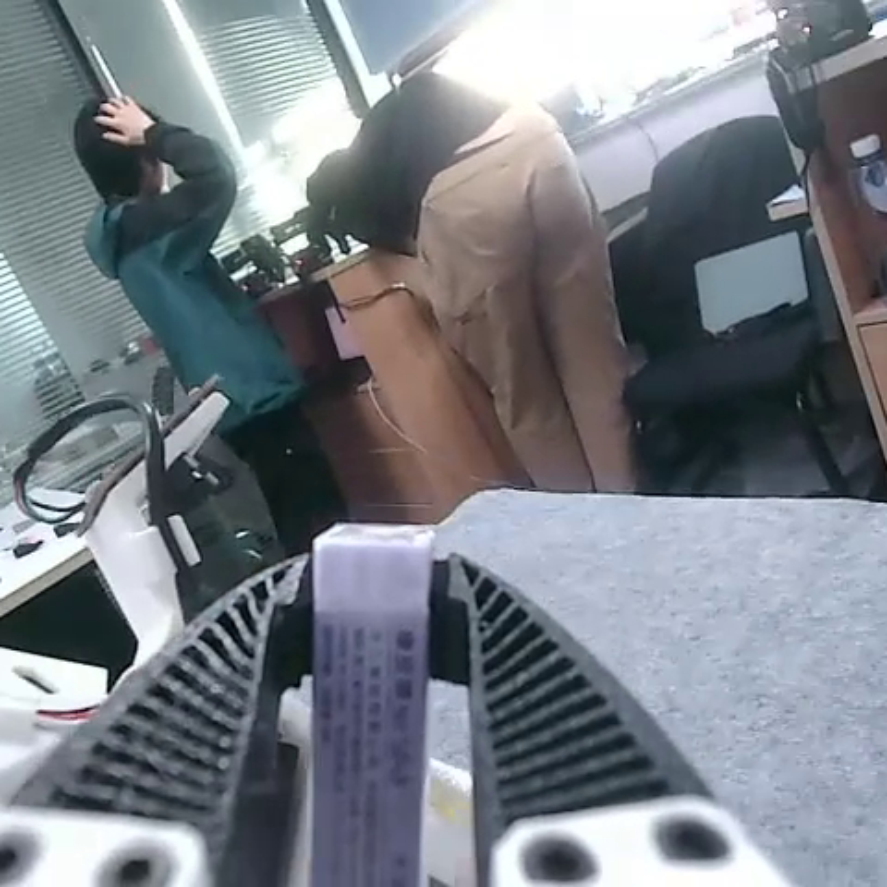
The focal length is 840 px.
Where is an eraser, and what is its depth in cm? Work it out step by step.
Pixel: (370, 695)
Edges: (313, 705), (427, 707)
Apparent size = √((427 - 313)² + (707 - 705)²) = 114 px
Physical size ≈ 1.7 cm
Depth = focal length · physical size / apparent size = 840 · 1.7 / 114 = 12.5 cm
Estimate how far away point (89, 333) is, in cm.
258.7
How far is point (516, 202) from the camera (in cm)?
140.1
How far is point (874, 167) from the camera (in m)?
1.030
